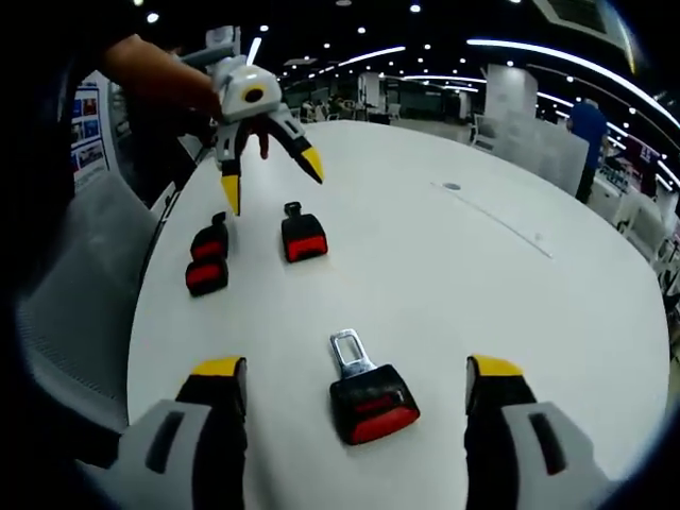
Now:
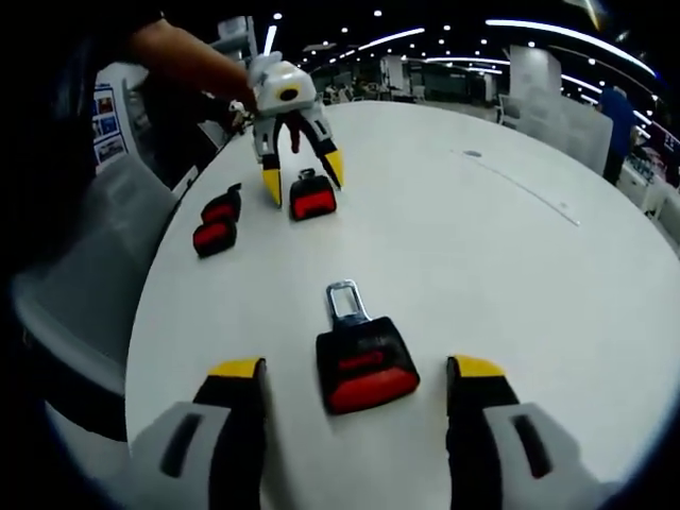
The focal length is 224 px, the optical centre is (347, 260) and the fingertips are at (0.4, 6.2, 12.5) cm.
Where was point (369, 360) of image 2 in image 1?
[379, 404]
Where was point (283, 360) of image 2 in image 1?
[294, 398]
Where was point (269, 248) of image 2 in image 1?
[263, 288]
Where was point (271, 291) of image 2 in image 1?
[271, 335]
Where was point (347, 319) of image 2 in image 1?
[353, 366]
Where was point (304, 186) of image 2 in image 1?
[294, 226]
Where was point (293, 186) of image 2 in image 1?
[284, 224]
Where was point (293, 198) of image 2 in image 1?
[286, 239]
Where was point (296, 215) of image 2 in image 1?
[290, 257]
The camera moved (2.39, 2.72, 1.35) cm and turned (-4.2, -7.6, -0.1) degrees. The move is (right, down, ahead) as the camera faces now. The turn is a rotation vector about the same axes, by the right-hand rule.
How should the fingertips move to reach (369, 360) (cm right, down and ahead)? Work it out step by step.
Match in image 1: (379, 404)
Lens distortion: too large to triangulate
Depth ≈ 10.5 cm
Right of the camera ≈ 1.1 cm
Down from the camera ≈ 5.0 cm
Offset = (right, down, depth) - fingertips = (1.1, 5.0, 10.5) - (0.4, 6.2, 12.5) = (0.7, -1.2, -2.0) cm
Would closing now pinch that exact spot? maybe
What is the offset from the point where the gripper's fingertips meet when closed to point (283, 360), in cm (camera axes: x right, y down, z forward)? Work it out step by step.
Match in image 1: (294, 398)
Lens distortion: large, but it has little effect on this depth
Without the rotation = (294, 398) rotated by (4.2, 7.6, 0.1) degrees = (326, 374)
Shift in x = 326 - 283 = 43 px
Pixels from centre = 326 - 347 = -21 px
Depth = (focal length × move right - pixels from centre × move ahead) / shift = (224 × 2.39 - (-21) × 1.35) / 43 = (535.36 - (-28.35)) / 43 = 563.71 / 43 = 13.1 cm
Right of the camera ≈ -4.2 cm
Down from the camera ≈ 6.5 cm
Offset = (right, down, depth) - fingertips = (-4.2, 6.5, 13.1) - (0.4, 6.2, 12.5) = (-4.6, 0.3, 0.6) cm
Would closing now pinch that exact spot? maybe
